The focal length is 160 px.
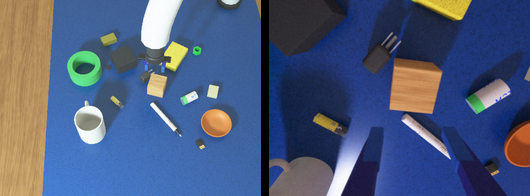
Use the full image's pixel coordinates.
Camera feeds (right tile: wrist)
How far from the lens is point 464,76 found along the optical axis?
0.219 metres

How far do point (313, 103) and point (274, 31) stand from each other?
10.7 centimetres

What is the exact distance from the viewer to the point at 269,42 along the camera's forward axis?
19.5 centimetres

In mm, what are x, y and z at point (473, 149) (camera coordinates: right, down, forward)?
(130, 90, 273)

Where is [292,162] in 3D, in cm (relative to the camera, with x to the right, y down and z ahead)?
(-17.9, 10.8, 26.1)

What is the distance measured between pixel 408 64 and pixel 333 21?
9.2cm

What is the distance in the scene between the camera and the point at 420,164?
0.282 m

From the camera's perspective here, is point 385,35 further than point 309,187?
No

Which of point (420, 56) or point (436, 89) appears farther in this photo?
point (420, 56)

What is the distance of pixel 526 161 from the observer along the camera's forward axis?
264 millimetres

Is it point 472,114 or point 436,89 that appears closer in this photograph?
point 436,89

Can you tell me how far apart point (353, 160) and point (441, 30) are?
0.813ft

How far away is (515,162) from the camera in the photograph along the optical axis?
0.850 feet

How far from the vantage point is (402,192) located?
31.1 centimetres

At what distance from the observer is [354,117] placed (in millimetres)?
240

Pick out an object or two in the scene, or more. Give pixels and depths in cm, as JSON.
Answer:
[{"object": "plug", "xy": [379, 55], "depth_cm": 17.4}, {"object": "mug", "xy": [302, 177], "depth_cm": 23.3}, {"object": "cube", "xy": [414, 85], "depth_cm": 16.9}, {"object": "bowl", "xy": [518, 145], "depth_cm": 26.7}, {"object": "battery", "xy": [488, 95], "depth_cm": 20.6}, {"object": "marker", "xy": [424, 134], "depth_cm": 24.1}]

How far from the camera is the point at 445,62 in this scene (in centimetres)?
21.1

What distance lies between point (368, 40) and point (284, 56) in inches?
4.37
